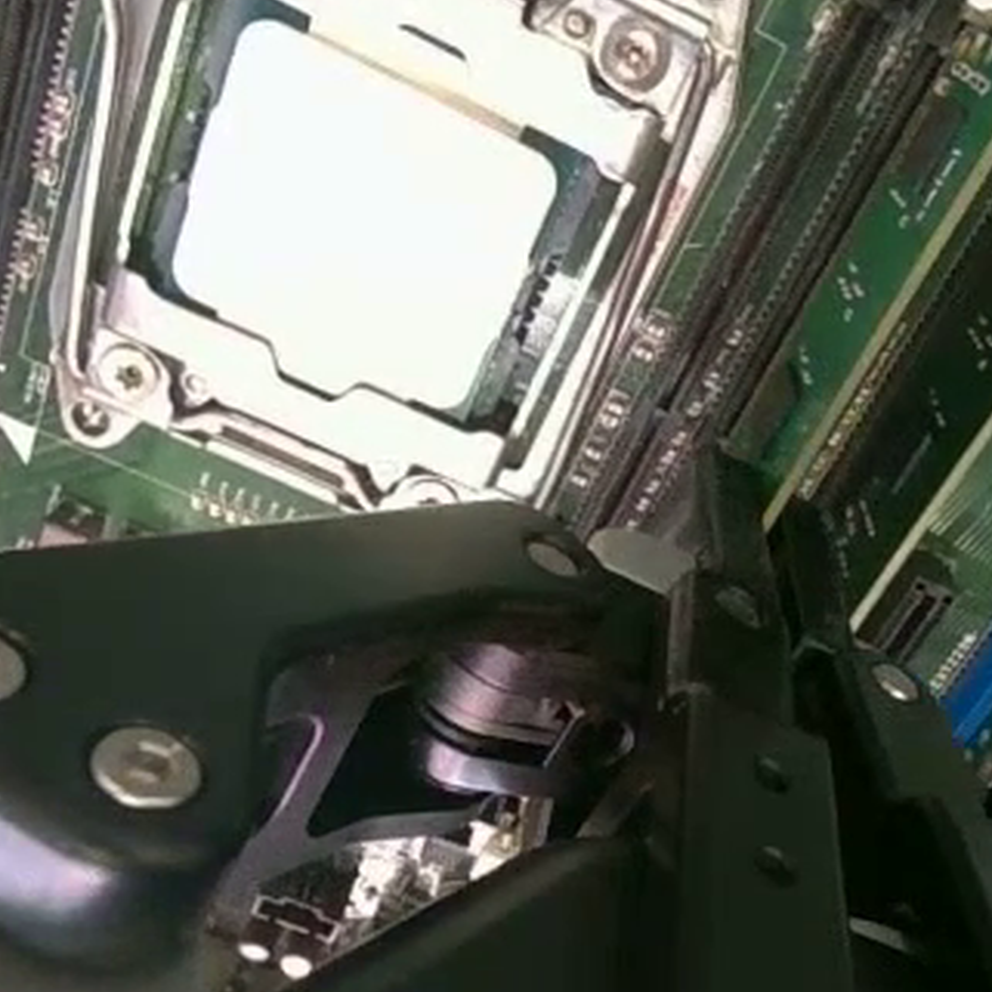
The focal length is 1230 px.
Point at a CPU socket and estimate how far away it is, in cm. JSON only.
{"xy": [412, 143], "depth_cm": 15.5}
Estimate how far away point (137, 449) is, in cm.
18.5
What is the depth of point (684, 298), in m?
0.169
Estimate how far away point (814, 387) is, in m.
0.161
